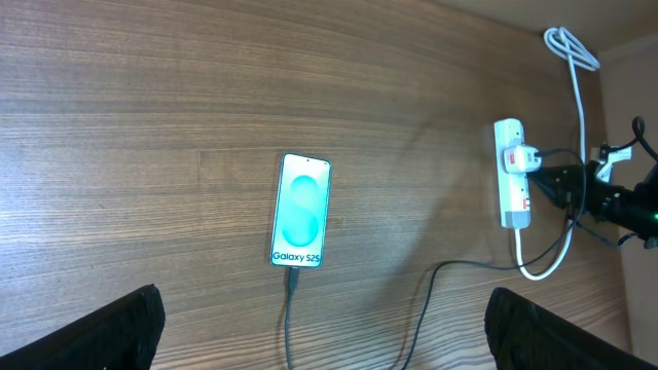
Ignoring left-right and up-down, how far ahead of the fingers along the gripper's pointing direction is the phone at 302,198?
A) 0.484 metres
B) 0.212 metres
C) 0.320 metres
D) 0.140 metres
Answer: C) 0.320 metres
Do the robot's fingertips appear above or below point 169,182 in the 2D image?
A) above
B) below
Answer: B) below
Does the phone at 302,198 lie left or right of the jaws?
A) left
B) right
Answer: A) left
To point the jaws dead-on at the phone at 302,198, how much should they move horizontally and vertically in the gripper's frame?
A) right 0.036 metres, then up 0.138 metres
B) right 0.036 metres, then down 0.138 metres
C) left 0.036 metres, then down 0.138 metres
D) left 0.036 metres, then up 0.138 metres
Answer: C) left 0.036 metres, then down 0.138 metres
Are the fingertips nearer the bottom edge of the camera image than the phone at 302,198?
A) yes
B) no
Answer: A) yes
